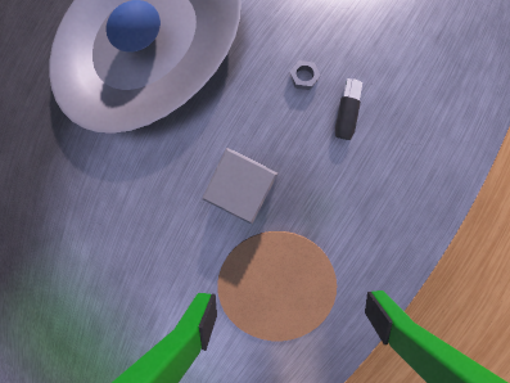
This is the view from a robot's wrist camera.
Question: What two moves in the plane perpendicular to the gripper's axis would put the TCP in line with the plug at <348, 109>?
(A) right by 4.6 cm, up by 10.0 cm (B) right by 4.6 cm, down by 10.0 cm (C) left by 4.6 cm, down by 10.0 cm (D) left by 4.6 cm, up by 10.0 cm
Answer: A

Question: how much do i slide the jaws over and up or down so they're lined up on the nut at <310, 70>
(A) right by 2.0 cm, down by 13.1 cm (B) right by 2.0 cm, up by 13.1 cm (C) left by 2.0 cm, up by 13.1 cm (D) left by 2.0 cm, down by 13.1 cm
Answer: B

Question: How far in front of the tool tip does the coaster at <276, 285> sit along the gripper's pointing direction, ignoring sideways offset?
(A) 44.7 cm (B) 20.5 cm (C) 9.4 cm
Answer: C

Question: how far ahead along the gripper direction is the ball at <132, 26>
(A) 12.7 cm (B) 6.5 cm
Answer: B

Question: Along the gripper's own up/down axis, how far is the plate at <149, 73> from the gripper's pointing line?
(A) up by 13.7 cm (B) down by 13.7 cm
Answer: A

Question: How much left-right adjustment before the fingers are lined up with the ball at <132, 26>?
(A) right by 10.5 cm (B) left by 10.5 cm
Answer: B

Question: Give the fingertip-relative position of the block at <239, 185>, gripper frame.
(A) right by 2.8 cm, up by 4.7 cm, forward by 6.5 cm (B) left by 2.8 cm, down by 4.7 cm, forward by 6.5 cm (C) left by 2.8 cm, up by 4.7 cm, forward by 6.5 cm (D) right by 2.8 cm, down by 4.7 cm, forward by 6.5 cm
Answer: C

